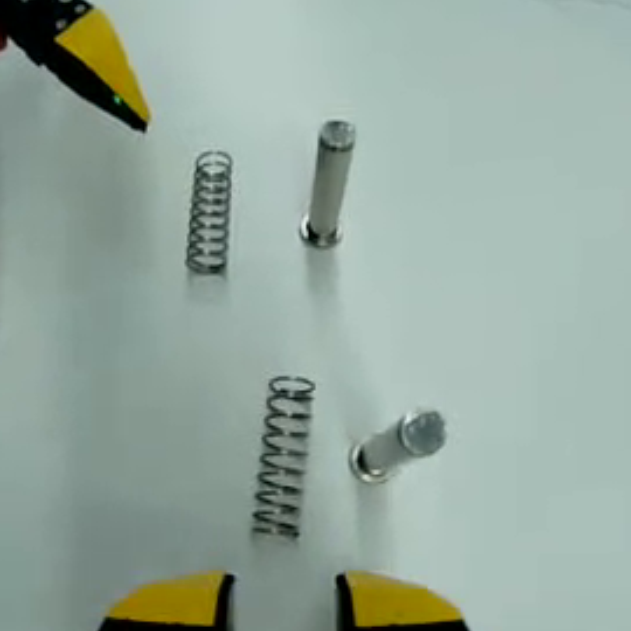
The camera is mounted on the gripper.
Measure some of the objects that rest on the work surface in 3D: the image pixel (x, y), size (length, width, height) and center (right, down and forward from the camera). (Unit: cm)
1. silver metal pin: [419, 433]; [1.3, 1.2, 5.8]; [2.2, 3.9, 13.6] cm
2. silver metal pin: [321, 227]; [1.2, 1.1, 5.8]; [0.5, -4.3, 17.0] cm

